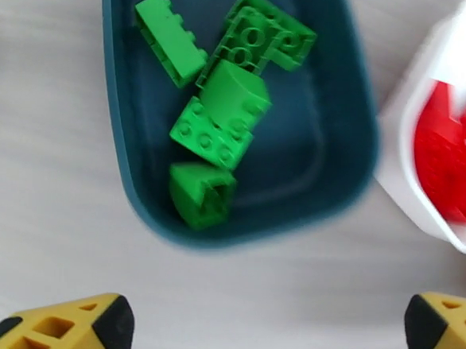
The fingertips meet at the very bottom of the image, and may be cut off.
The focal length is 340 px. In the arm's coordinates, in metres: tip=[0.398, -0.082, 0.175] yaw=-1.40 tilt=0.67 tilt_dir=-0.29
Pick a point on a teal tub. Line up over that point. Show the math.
Teal tub: at (249, 226)
Spot straight below the gripper: (188, 247)
Offset right in the picture ≈ 0.029 m
Offset up in the picture ≈ 0.019 m
Picture right, in the arm's axes = (cos(yaw), sin(yaw)) = (cos(-1.40), sin(-1.40)) = (0.170, -0.985)
Picture up, in the arm's axes = (-sin(yaw), cos(yaw)) = (0.985, 0.170)
Move = offset right × picture right + offset up × picture up = 0.029 × (0.170, -0.985) + 0.019 × (0.985, 0.170) = (0.024, -0.025) m
Target = tip + move = (0.398, -0.082) + (0.024, -0.025) = (0.422, -0.107) m
Distance to move = √(0.024² + (-0.025)²) = 0.035 m
Already lined up (within 0.02 m)? 0.035 ≥ 0.02, so no
